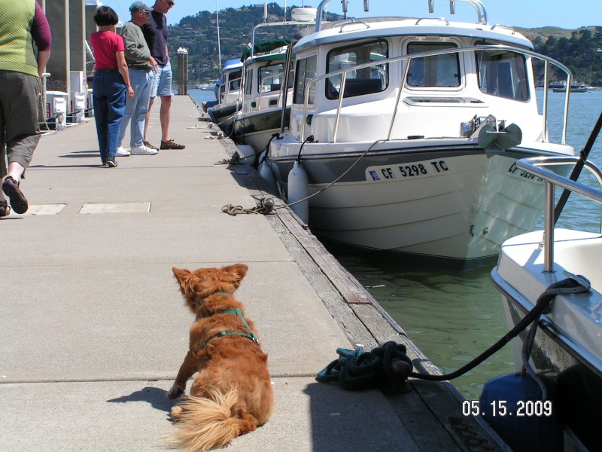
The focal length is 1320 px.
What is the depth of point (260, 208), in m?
8.53
